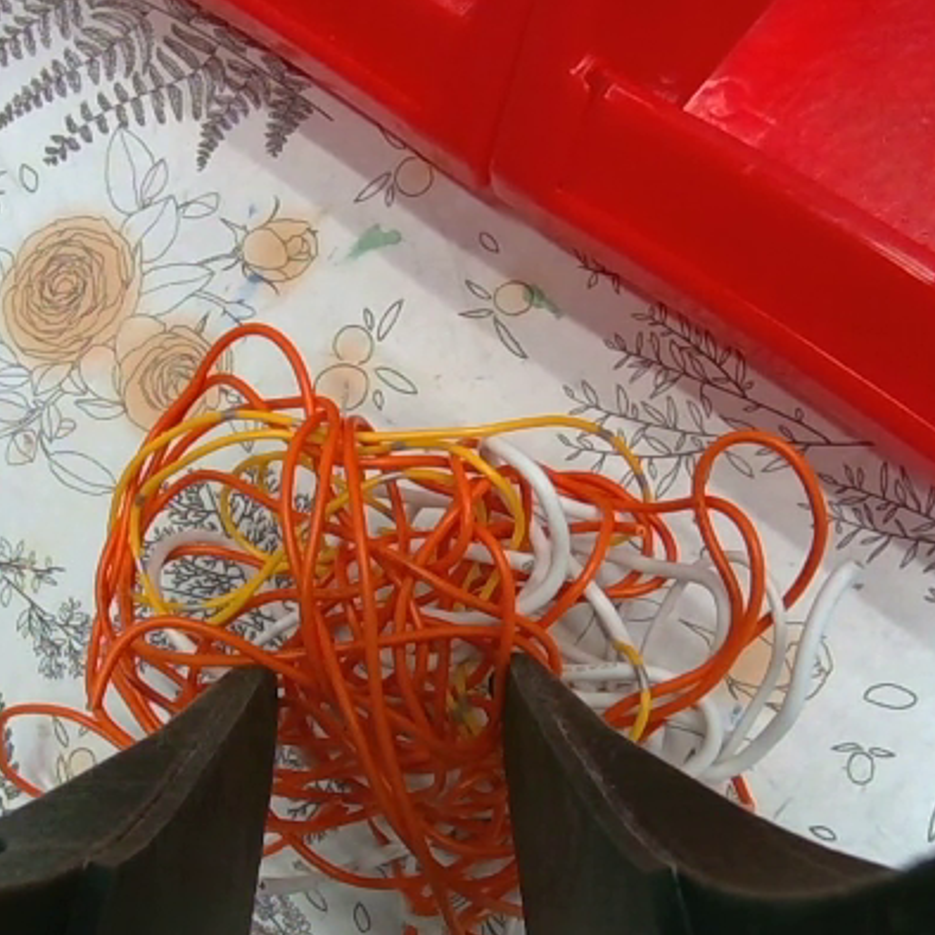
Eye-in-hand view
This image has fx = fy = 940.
- Relative to where the hand is now, is the red tray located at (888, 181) left or right?
a) right
b) left
- a) right
- What's the camera depth reading for the red tray?
a) 12.9 cm
b) 9.2 cm
c) 6.5 cm
d) 18.1 cm
- d) 18.1 cm
